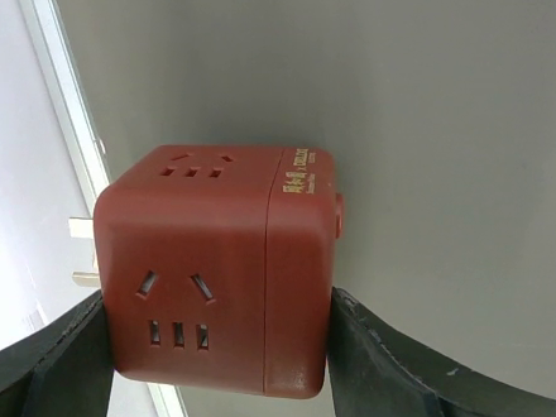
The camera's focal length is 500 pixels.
(1) Is the breadth of the red socket cube at (199, 260) smaller than 5 inches? Reply YES or NO.
Solution: YES.
(2) Estimate the camera's range to the red socket cube at (199, 260). (Unit: inches) No need to be exact. Reply in plain English.
Solution: The distance from the camera to the red socket cube at (199, 260) is 5 inches.
